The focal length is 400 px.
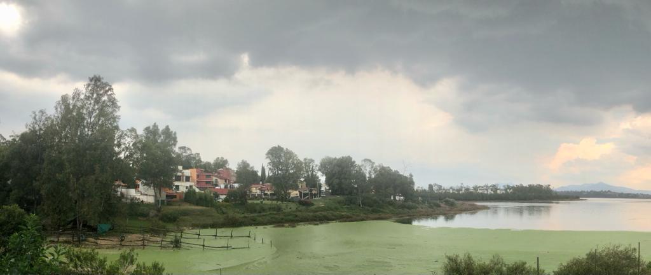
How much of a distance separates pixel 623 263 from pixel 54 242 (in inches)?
1341

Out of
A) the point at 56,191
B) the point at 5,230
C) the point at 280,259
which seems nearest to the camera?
the point at 5,230

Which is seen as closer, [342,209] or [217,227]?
[217,227]

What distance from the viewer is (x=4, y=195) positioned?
124 feet

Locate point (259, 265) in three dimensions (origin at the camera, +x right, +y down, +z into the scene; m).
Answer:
(-4.00, 7.75, 24.08)

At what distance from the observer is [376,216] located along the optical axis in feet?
234

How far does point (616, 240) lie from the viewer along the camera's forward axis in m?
34.1

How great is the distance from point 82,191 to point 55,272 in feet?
89.7

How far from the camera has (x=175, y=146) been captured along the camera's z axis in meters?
66.2

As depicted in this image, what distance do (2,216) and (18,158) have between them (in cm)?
2038

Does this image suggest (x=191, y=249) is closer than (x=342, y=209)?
Yes

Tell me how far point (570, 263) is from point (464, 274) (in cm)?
524

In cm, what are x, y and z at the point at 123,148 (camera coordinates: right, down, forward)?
(-2059, 113, 4028)

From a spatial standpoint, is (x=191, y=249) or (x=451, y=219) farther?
(x=451, y=219)

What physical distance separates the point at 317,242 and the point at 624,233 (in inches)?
1225

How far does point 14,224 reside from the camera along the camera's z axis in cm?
2089

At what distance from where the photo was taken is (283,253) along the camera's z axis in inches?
1132

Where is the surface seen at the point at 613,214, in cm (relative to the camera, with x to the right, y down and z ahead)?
(5810, 1544, 7981)

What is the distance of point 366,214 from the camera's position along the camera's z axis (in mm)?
73125

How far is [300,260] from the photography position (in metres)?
25.3

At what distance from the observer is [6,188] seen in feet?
128

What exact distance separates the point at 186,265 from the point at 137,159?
97.1 ft

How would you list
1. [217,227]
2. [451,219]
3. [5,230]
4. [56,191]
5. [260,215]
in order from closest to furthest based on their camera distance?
1. [5,230]
2. [56,191]
3. [217,227]
4. [260,215]
5. [451,219]
